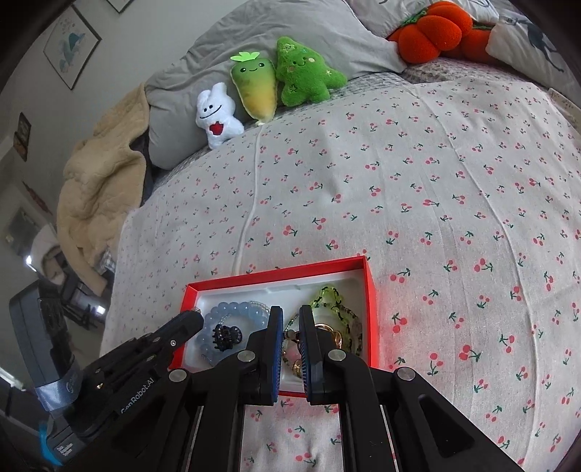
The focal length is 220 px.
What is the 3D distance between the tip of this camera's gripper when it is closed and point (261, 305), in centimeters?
5.8

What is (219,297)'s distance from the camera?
0.204 m

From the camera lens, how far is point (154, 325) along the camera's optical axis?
0.283 m

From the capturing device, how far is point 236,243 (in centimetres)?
28.7

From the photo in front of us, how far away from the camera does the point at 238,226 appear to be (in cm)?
30.5

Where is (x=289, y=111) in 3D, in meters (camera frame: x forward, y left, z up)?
(0.463, 0.005, 0.350)

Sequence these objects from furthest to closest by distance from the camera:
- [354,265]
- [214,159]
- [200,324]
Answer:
1. [214,159]
2. [200,324]
3. [354,265]

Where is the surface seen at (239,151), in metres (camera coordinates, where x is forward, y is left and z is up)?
(0.371, 0.095, 0.191)

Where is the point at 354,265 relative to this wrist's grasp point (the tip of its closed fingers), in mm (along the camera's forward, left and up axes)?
(21, -42, 30)

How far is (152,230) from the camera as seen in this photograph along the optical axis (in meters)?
0.462

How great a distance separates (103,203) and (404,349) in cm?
107.2

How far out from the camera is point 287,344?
153mm

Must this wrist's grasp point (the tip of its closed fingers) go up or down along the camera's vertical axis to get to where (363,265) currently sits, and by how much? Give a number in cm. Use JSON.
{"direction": "up", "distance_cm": 3.0}

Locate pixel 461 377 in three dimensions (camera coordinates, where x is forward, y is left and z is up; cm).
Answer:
(10.6, -12.0, -8.6)

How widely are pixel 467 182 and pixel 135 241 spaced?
2.398 ft

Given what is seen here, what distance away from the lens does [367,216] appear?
0.690ft

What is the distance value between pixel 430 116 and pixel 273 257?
0.297 m

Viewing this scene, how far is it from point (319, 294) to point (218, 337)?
0.303 ft

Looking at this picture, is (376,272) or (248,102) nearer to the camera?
(376,272)

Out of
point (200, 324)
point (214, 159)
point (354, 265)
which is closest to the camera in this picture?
point (354, 265)

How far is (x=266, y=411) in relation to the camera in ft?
0.525

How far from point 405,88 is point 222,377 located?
1.479 ft

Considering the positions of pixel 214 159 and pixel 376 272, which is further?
pixel 214 159

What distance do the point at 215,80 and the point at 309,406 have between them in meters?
0.728

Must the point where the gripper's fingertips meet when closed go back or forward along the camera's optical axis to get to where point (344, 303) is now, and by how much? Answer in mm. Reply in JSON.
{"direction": "forward", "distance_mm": 22}

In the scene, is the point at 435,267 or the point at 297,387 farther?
the point at 435,267

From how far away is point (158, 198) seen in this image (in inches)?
18.38
